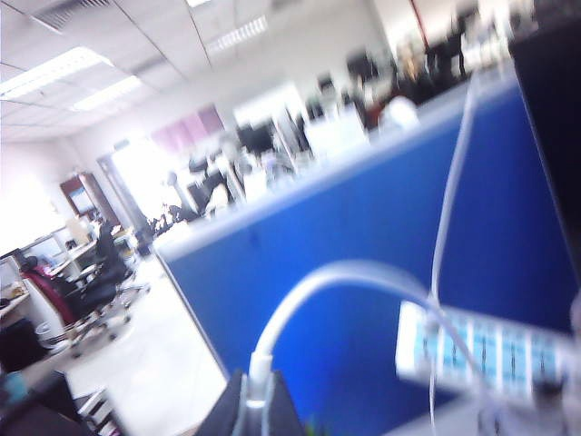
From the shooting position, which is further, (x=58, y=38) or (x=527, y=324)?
(x=58, y=38)

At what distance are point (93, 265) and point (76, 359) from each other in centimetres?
120.6

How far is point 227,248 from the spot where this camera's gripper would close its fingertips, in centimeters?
51.6

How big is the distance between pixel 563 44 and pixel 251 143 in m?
3.75

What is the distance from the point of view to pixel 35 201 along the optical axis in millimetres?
5363

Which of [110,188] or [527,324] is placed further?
[110,188]

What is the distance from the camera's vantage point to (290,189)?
1.979ft

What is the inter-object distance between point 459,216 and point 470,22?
19.871 feet

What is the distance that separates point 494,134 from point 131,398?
2939 mm

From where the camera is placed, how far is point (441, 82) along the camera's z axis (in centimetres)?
351.2

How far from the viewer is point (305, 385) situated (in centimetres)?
66.0

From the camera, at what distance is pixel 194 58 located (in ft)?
19.51

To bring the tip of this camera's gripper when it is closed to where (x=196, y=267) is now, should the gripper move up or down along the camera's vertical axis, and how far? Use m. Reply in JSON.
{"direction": "down", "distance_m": 0.037}

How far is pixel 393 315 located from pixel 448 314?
0.09 metres

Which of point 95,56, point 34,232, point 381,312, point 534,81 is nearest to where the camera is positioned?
point 534,81

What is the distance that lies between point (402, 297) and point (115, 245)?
4.94 meters

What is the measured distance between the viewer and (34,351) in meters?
3.97

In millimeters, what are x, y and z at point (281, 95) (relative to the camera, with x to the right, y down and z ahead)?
(-225, -1944, 6656)

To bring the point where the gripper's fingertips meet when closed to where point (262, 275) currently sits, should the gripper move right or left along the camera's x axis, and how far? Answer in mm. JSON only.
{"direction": "left", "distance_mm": 41}

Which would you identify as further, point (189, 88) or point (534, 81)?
point (189, 88)

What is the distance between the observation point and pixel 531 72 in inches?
14.01

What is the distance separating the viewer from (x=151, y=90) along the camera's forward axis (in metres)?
6.36

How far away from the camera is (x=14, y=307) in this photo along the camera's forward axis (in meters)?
3.91

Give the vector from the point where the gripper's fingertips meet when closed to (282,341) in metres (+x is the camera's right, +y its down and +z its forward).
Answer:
(-0.011, 0.156, 0.546)

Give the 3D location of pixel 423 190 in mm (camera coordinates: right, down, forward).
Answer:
(192, -40, 622)

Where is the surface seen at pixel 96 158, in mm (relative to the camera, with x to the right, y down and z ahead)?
(-3039, -885, 6330)

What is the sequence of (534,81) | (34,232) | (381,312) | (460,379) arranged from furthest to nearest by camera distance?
(34,232), (381,312), (460,379), (534,81)
